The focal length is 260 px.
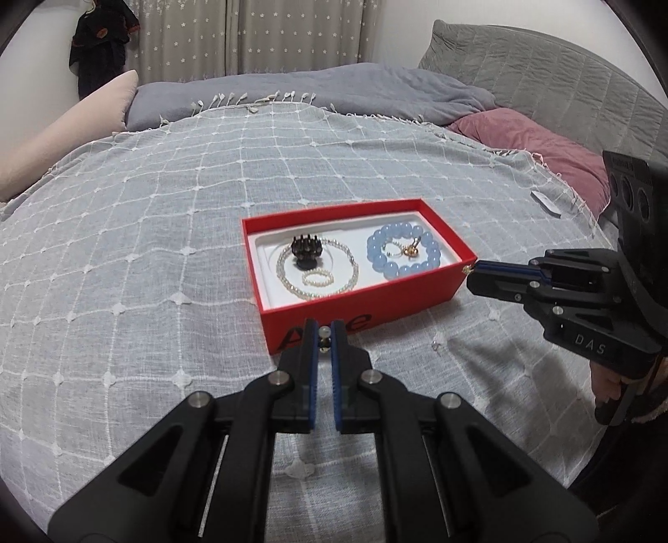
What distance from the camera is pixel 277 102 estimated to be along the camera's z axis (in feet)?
2.071

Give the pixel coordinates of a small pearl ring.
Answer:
(317, 278)

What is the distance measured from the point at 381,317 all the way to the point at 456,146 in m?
0.546

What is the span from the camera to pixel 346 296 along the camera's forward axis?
0.506 feet

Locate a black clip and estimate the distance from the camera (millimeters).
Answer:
(306,249), 192 millimeters

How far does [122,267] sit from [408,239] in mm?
293

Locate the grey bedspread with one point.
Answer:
(146, 234)

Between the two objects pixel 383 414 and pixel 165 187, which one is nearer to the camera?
pixel 383 414

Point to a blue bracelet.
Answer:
(403, 251)

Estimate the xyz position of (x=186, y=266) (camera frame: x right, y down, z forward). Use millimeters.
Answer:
(-131, 3, 224)

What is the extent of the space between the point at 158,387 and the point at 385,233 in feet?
0.741

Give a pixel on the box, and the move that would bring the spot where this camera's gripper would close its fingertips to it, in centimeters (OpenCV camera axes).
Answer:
(368,301), offset (3.0, -1.0, 3.6)

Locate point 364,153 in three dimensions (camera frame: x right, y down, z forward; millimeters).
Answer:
(80, -213, 460)

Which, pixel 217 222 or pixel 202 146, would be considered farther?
pixel 202 146

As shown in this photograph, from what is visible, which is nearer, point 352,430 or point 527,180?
point 352,430

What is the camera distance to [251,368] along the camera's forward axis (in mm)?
167

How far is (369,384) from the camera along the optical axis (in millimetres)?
74

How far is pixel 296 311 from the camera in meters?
0.147

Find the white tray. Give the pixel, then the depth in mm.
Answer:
(267, 251), 199 mm

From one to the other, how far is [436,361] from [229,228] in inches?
9.57

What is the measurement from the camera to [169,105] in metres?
0.573

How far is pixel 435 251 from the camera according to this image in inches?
8.43

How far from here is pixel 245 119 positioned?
588mm
